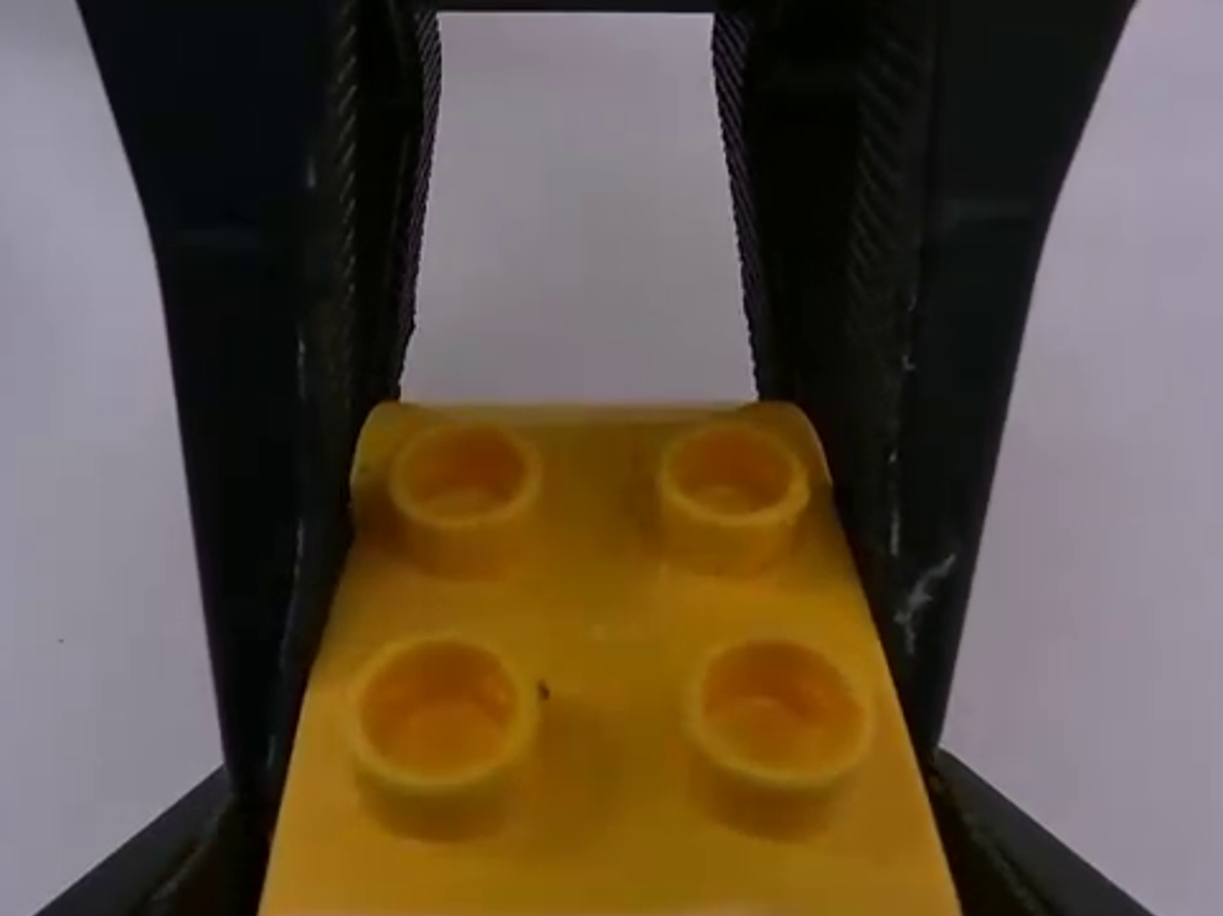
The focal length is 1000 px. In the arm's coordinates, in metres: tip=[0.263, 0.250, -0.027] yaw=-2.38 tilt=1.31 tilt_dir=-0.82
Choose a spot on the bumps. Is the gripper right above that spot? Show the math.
Bumps: pixel (440, 714)
Where the gripper would land: (593, 812)
Gap right in the picture ≈ -0.010 m
Gap up in the picture ≈ -0.017 m, after correcting for the viewing angle (in raw pixels, the point is above the landing spot)
Picture right, in the arm's axes = (cos(yaw), sin(yaw)) = (cos(-2.38), sin(-2.38)) = (-0.724, -0.690)
Picture up, in the arm's axes = (-sin(yaw), cos(yaw)) = (0.690, -0.724)
Move = gap right × picture right + gap up × picture up = -0.010 × (-0.724, -0.690) + (-0.017) × (0.690, -0.724) = (-0.004, 0.019) m
Goal = tip + move = (0.263, 0.250) + (-0.004, 0.019) = (0.259, 0.269) m
Length of the move = √((-0.004)² + 0.019²) = 0.019 m
Lined up (within 0.02 m)? 0.019 < 0.02, so yes
